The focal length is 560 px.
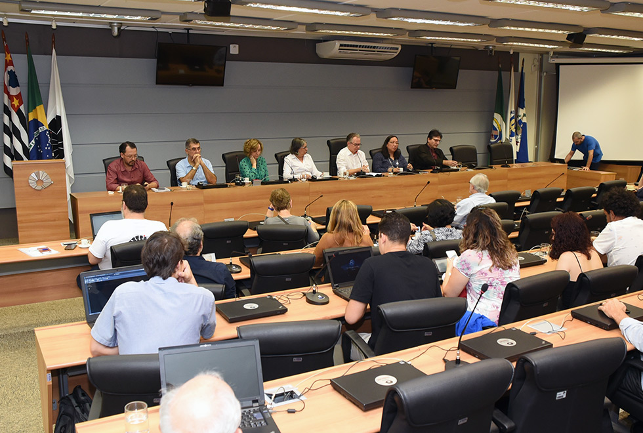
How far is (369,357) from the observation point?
2738mm

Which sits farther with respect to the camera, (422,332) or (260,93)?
(260,93)

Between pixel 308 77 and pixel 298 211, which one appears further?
pixel 308 77

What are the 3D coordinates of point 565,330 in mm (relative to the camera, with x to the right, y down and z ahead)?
(1267, 593, 2883)

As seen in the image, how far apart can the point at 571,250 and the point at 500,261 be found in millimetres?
812

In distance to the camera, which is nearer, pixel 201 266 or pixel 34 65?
pixel 201 266

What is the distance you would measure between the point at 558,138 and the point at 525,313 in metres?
9.52

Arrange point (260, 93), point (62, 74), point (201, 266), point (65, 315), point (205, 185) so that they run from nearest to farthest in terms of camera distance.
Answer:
1. point (201, 266)
2. point (65, 315)
3. point (205, 185)
4. point (62, 74)
5. point (260, 93)

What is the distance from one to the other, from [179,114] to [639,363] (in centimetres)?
726

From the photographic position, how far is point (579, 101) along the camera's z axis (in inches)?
441

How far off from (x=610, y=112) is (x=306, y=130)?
19.8 ft

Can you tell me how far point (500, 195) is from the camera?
261 inches

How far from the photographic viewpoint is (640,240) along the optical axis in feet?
14.0

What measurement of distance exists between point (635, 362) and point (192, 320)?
6.90 ft

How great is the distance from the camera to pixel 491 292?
3.29 m

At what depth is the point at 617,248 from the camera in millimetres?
4336

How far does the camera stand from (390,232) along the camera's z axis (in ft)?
10.4

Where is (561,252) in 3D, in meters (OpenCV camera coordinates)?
(1.66, 0.25, 3.86)

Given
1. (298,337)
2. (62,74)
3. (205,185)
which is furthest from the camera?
(62,74)

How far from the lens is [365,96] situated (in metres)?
10.0

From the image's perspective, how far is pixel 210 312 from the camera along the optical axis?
261cm

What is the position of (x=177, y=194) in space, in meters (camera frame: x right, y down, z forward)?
(-1.60, -0.24, 6.16)

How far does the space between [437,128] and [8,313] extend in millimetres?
8205
